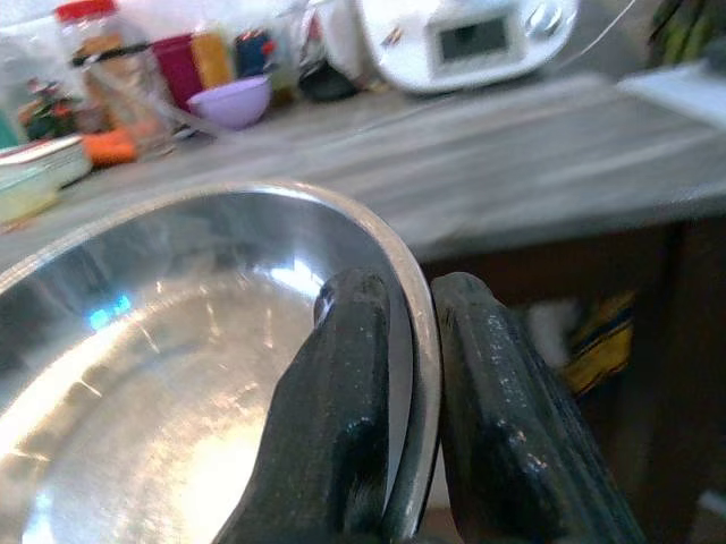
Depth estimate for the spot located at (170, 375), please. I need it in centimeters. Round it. Roughly 16 cm.
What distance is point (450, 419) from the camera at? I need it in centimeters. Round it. Roughly 7 cm.
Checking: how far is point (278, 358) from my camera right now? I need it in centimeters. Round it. Roughly 15 cm.
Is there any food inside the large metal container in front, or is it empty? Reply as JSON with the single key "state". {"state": "empty"}
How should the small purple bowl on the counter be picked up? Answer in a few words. Gently by its rim, avoiding nearby items.
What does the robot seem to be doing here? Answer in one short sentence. It seems to be gripping a shiny round metal container by its rim, to move or hold it.
